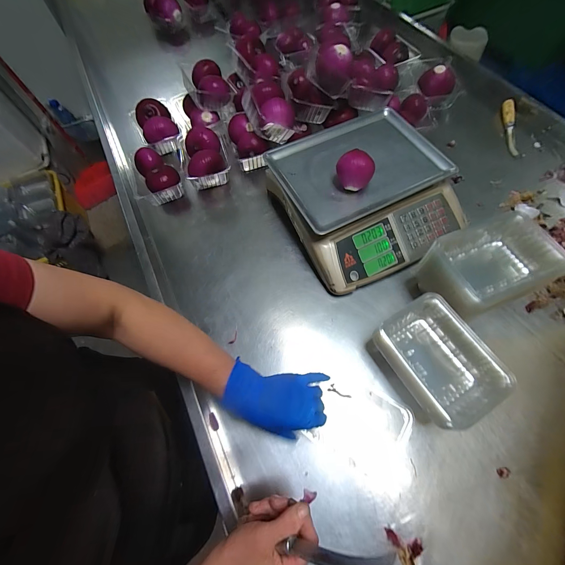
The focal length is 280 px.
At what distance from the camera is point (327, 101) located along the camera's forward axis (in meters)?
0.710

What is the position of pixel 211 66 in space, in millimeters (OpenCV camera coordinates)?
(-216, -661, 851)

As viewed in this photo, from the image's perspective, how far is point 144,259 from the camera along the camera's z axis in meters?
0.625

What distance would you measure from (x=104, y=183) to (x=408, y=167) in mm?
2275

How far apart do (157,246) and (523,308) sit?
2.716 feet

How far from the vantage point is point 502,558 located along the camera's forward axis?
406mm

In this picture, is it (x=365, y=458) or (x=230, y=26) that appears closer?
(x=365, y=458)

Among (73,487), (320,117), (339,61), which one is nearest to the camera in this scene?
(73,487)

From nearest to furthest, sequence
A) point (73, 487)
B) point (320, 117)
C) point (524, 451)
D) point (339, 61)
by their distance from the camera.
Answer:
point (73, 487)
point (524, 451)
point (339, 61)
point (320, 117)

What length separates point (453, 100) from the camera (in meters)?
0.853

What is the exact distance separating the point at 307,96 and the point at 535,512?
93.8 centimetres

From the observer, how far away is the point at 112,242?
210.5 cm

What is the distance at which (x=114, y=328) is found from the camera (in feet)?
1.197

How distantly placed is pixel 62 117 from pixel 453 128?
2.534 meters

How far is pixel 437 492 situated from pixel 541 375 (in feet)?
0.993

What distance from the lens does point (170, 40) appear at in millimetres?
1416

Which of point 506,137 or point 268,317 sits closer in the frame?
point 268,317

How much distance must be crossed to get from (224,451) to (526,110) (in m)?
1.238

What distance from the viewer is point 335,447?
46.8 cm

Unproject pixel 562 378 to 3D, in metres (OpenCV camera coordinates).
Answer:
(0.525, 0.179, 0.520)

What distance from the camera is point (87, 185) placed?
83.49 inches

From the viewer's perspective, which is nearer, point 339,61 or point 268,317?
point 268,317

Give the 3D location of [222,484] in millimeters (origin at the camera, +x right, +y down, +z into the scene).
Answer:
(-91, 308, 424)
